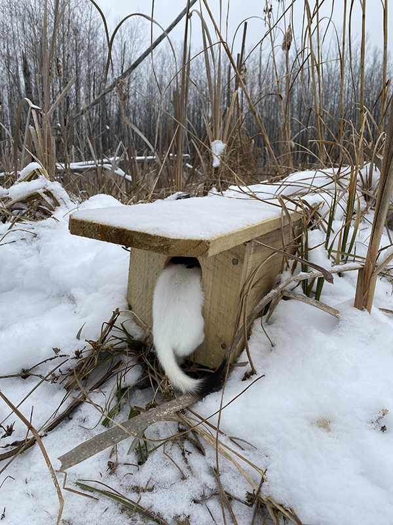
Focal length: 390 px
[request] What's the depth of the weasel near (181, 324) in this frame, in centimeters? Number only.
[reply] 48.0
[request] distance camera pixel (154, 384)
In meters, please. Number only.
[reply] 0.503
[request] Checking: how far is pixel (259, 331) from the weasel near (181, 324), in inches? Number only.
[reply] 4.2
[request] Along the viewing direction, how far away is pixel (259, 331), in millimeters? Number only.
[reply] 515
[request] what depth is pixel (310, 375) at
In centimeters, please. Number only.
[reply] 42.8
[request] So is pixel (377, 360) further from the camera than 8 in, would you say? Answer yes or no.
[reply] Yes.
